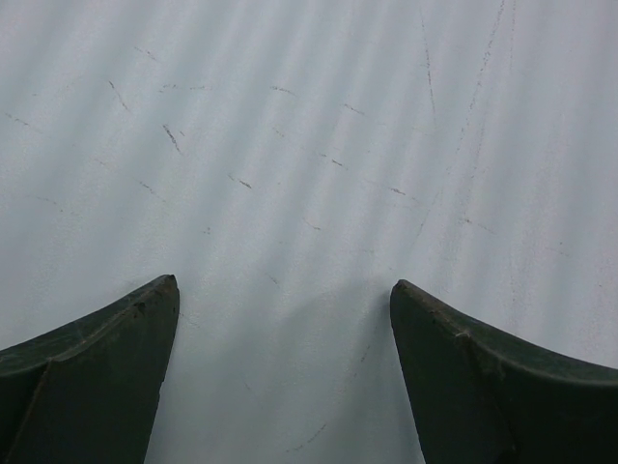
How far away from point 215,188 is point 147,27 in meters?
0.071

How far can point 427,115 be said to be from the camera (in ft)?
0.558

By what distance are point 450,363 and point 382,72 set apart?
0.395 ft

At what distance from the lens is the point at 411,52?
0.576 ft

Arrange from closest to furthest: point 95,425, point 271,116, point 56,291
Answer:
1. point 95,425
2. point 56,291
3. point 271,116

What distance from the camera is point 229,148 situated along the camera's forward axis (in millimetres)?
154

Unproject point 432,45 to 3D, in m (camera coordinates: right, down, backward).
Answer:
(0.052, -0.078, -0.178)

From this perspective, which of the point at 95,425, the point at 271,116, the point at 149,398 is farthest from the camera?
the point at 271,116

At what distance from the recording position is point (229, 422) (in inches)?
5.43

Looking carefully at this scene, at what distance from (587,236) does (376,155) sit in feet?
0.300

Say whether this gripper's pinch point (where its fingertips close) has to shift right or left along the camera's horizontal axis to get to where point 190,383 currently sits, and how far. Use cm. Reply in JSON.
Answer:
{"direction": "left", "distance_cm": 3.1}

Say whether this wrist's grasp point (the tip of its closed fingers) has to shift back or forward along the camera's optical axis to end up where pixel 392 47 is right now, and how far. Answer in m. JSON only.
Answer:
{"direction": "forward", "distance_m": 0.025}

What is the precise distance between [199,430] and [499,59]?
0.621 feet

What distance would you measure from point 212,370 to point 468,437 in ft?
0.279

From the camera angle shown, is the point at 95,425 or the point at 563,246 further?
the point at 563,246

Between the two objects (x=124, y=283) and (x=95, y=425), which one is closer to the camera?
(x=95, y=425)

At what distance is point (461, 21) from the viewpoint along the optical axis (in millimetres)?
183

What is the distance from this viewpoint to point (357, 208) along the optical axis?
158mm

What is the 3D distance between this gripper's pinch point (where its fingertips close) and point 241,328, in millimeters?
21

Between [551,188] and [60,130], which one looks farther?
[551,188]

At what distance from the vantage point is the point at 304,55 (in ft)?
0.549

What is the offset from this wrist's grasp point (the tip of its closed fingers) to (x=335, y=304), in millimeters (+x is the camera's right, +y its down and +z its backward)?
(19, 7, -3)

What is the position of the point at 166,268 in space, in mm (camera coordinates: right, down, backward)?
(-50, 13, -143)

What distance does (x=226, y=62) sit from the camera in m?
0.162

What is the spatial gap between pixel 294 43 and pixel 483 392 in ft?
0.469

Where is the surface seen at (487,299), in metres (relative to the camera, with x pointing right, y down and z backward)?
(0.066, 0.025, -0.158)

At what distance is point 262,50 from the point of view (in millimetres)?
165
